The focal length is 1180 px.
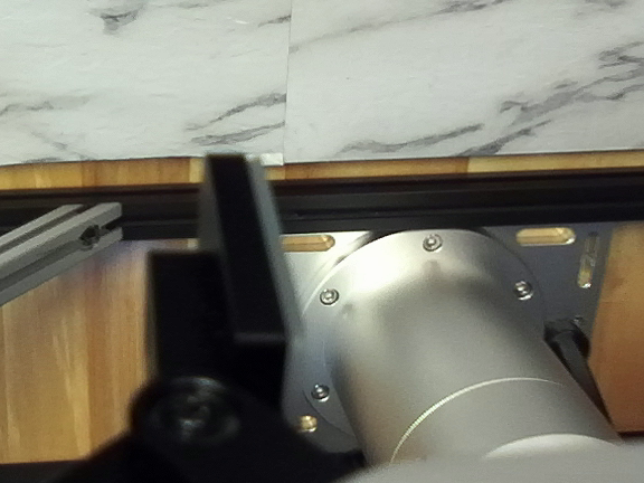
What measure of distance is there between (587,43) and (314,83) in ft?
0.414

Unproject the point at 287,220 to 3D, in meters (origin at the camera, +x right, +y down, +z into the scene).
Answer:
(-0.017, -0.010, 0.555)

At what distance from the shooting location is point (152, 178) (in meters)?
0.542

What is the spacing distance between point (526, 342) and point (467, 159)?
107 mm

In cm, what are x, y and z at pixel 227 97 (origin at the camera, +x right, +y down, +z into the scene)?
(-4.3, -6.5, 53.2)

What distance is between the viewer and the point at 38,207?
52.8 cm

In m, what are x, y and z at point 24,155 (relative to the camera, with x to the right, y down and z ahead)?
(-0.134, -0.038, 0.521)

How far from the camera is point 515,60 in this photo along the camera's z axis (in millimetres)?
560

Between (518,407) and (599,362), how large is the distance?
7.82 inches

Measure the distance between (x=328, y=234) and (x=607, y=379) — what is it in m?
0.186

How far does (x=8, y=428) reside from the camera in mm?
593

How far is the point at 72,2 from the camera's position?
494 millimetres

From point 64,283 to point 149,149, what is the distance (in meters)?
0.082

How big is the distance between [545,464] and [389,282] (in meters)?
0.481

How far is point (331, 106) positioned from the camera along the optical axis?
21.52 inches

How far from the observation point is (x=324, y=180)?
1.850 ft

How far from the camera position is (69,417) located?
59.8 cm

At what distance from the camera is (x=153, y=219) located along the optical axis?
1.773 ft
